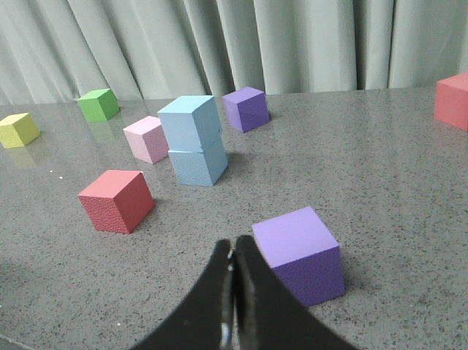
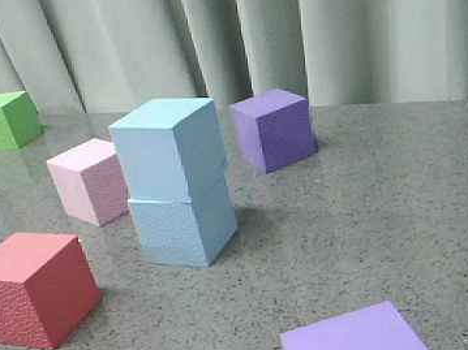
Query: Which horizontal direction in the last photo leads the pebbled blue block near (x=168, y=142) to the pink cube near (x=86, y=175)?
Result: left
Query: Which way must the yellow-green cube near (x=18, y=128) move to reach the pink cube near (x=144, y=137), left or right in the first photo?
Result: right
